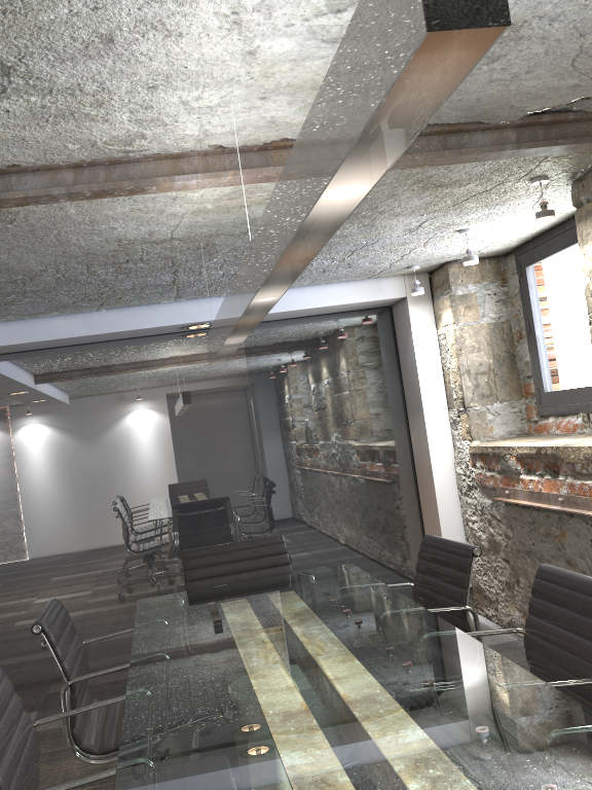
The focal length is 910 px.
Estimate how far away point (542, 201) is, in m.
3.555
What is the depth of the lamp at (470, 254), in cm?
445.4
